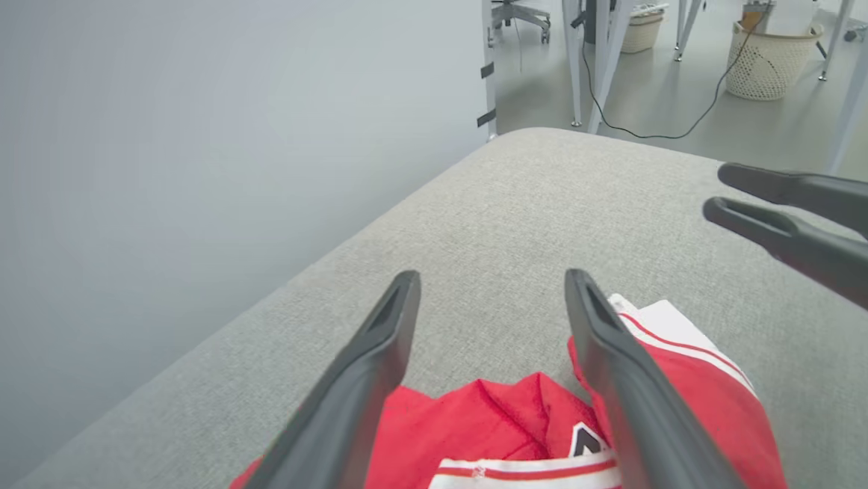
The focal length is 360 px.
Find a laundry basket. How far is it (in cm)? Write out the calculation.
Pixel: (765, 72)
Opposite edges: (773, 100), (774, 35)
Size in the image = √((774 − 773)² + (100 − 35)²) = 65 px
True size ≈ 31.8 cm
Distance from the camera = focal length × true size ÷ size in the image = 360 × 31.8 ÷ 65 = 176.1 cm
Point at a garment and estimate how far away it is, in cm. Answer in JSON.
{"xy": [493, 466], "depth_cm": 16.5}
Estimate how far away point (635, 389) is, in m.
0.068
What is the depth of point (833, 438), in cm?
20.8
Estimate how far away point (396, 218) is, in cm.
42.0
